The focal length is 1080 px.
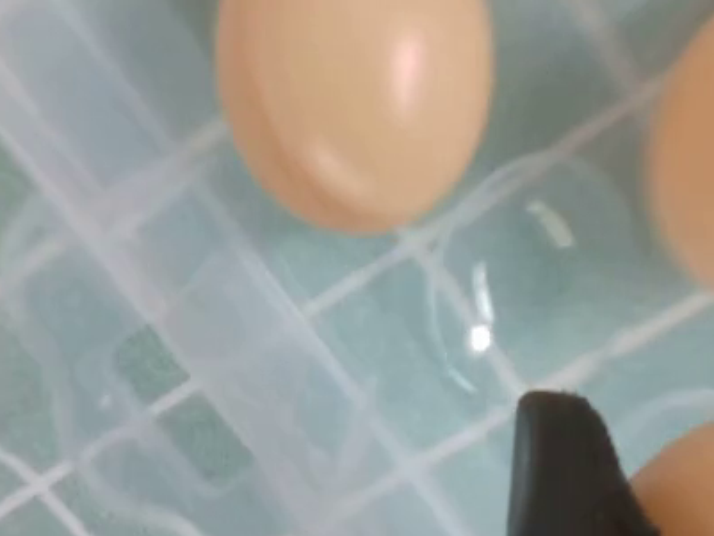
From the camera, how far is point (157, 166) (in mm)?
196

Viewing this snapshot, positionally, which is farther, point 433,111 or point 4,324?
point 4,324

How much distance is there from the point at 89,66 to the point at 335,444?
84 mm

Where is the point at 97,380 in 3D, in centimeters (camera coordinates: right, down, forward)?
(-5.0, 2.2, 21.1)

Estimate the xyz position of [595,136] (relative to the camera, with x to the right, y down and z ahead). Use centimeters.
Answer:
(4.2, -2.3, 19.0)

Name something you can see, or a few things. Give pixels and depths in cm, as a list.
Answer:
- box wall [164, 310]: 20.5 cm

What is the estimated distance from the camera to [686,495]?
11.3 cm

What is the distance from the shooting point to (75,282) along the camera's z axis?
8.07 inches

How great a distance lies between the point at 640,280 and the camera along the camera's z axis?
197 mm

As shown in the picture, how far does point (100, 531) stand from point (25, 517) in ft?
0.05

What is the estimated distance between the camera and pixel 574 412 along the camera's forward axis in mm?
111

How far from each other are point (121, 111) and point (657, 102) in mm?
95

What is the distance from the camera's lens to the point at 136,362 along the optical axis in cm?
20.9

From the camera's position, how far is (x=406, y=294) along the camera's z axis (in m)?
0.20

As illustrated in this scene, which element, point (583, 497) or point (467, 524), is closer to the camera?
point (583, 497)

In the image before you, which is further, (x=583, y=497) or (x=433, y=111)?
(x=433, y=111)

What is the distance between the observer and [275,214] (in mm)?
197

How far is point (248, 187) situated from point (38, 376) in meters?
0.06
